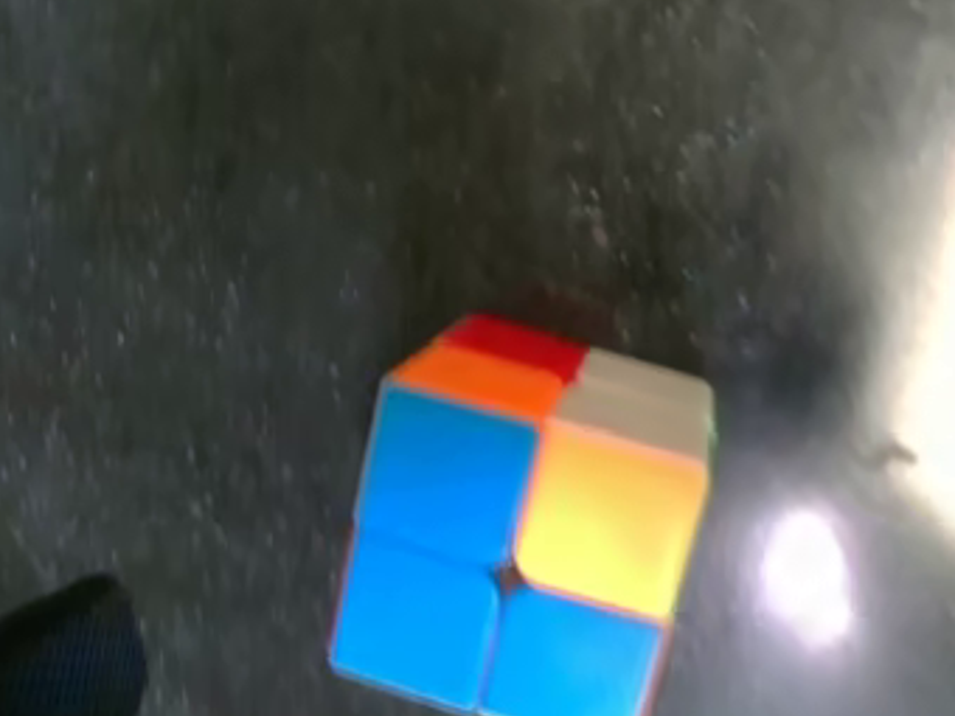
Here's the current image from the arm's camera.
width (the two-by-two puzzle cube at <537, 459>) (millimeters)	51
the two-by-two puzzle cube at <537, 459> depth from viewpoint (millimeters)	138
